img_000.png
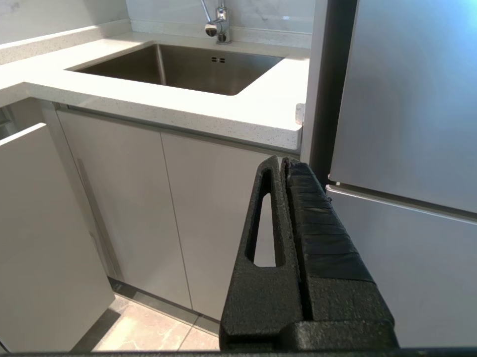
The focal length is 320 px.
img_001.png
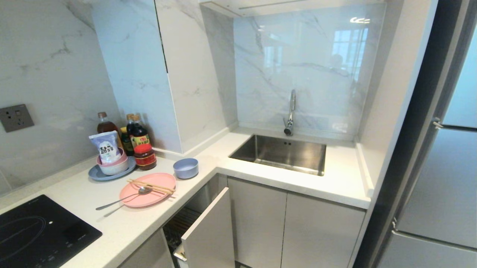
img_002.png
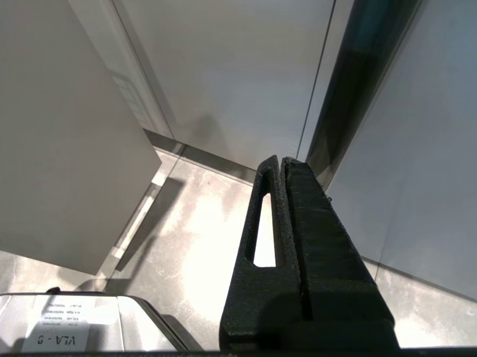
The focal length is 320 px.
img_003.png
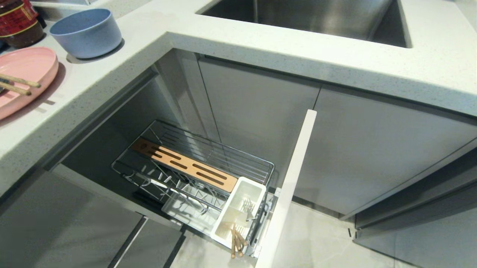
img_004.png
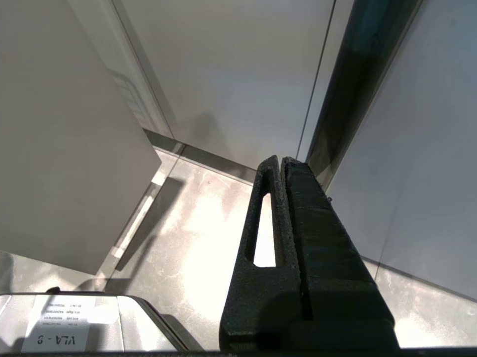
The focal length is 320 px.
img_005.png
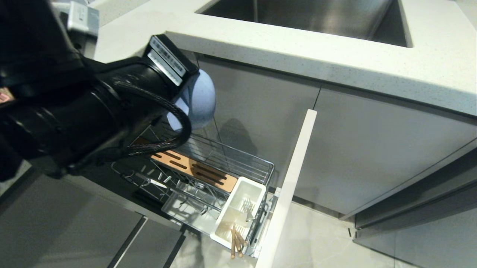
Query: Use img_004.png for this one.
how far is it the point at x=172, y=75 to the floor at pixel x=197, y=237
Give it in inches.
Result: The direct distance between the point at x=172, y=75 and the floor at pixel x=197, y=237 works out to 16.4 inches.
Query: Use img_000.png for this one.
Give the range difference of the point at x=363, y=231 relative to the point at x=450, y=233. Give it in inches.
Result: From the viewpoint, the point at x=363, y=231 is farther than the point at x=450, y=233 by approximately 2.7 inches.
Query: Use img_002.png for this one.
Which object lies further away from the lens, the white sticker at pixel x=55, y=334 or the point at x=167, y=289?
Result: Comparing how far the white sticker at pixel x=55, y=334 and the point at x=167, y=289 are from the camera, the farther is the point at x=167, y=289.
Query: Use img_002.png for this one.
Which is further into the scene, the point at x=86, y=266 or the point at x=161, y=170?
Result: Of the pair the point at x=86, y=266 and the point at x=161, y=170, the one farther out is the point at x=161, y=170.
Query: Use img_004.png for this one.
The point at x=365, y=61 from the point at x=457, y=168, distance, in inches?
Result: The distance of the point at x=365, y=61 from the point at x=457, y=168 is about 6.3 inches.
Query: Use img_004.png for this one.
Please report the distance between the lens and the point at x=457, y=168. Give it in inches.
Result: The point at x=457, y=168 appears at a camera distance of 13.4 inches.
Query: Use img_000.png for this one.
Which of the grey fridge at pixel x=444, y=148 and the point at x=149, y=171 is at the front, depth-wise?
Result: Comparing the grey fridge at pixel x=444, y=148 and the point at x=149, y=171, the smaller distance from the camera belongs to the grey fridge at pixel x=444, y=148.
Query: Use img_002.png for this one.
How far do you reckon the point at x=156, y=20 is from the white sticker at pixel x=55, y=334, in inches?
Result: The real-world distance between the point at x=156, y=20 and the white sticker at pixel x=55, y=334 is approximately 19.8 inches.
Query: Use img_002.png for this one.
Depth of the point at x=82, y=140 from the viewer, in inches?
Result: The range from the camera to the point at x=82, y=140 is 20.2 inches.
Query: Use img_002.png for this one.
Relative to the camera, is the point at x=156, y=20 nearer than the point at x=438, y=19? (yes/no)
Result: No
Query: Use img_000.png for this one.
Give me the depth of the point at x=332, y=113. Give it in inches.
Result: The distance between the lens and the point at x=332, y=113 is 21.7 inches.
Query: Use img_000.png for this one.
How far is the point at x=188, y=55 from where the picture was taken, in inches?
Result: Looking through the camera, the point at x=188, y=55 is about 44.4 inches away.
